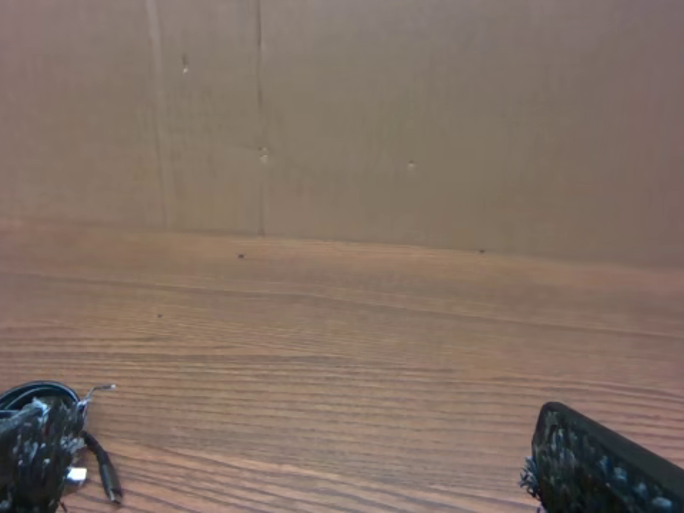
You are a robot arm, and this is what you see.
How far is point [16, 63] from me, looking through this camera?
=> 591 mm or so.
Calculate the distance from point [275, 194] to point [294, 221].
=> About 45 mm.
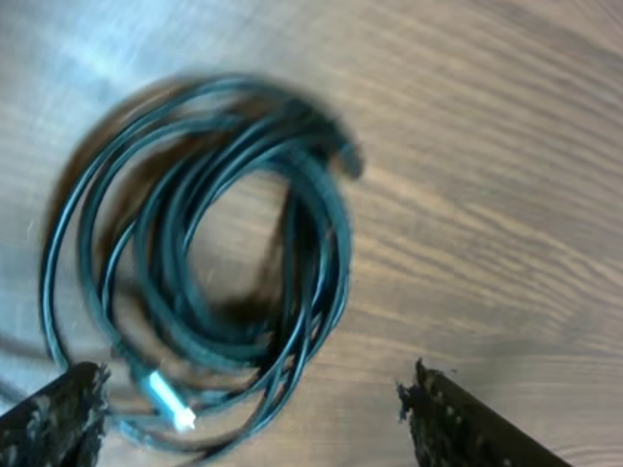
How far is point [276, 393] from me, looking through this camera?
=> 234 mm or so.
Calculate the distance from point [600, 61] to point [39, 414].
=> About 346 mm.
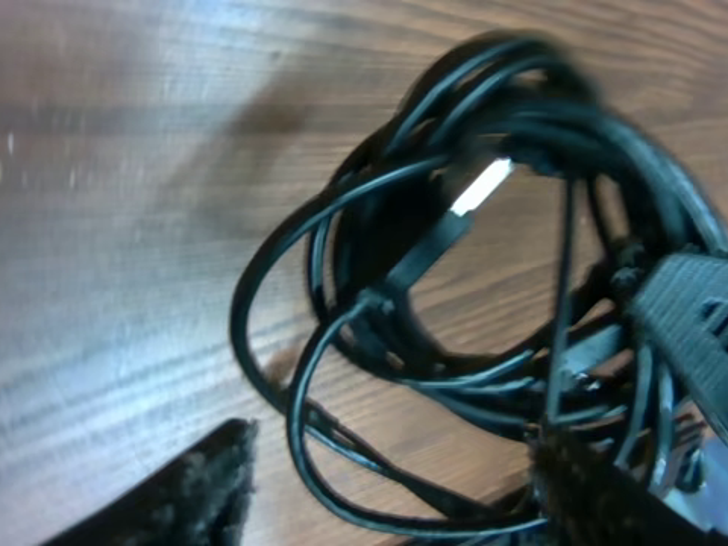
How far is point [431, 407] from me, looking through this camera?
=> 306 mm or so.
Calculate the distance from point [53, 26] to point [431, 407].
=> About 258 mm.
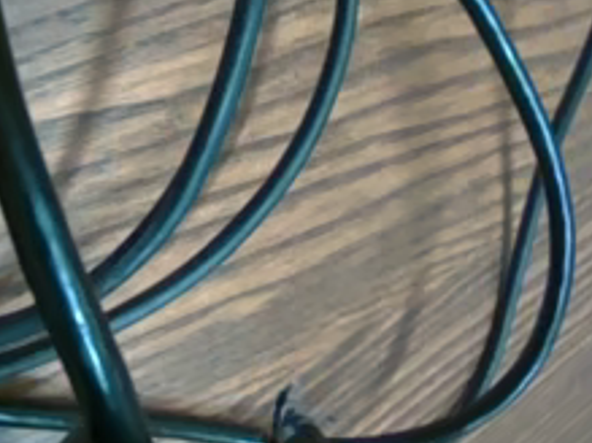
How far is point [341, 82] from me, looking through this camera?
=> 176 mm or so.
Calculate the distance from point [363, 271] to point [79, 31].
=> About 87 mm.
